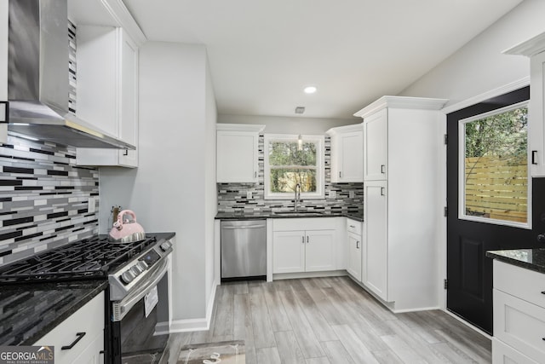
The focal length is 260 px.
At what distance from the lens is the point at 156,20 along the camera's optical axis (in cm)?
210

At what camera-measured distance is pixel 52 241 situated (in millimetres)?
1661

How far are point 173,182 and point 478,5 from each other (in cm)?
285

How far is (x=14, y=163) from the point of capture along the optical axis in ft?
4.57

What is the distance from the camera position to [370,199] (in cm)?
308

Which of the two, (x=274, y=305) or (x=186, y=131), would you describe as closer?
(x=186, y=131)

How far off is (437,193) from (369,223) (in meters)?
0.79

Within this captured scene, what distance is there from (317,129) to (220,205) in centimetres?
209

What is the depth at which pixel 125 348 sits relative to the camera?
4.12 feet

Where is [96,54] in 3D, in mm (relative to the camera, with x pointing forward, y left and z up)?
(1948, 1312, 947)

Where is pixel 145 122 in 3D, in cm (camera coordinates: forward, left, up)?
(231, 113, 53)

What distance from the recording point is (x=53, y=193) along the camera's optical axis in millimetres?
1682

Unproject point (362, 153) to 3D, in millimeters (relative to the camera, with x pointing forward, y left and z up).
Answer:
(3957, -1361, 439)

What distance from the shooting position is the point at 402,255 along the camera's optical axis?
2.74 meters

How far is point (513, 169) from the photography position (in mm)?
2092

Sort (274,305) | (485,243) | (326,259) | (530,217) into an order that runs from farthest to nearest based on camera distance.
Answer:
(326,259) > (274,305) > (485,243) > (530,217)

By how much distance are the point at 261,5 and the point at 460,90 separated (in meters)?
2.08

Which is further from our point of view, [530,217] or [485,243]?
[485,243]

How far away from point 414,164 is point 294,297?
2.01 m

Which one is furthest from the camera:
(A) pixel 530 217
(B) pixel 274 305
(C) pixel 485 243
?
(B) pixel 274 305

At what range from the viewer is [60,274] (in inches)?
47.0

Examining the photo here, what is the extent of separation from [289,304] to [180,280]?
1249 millimetres
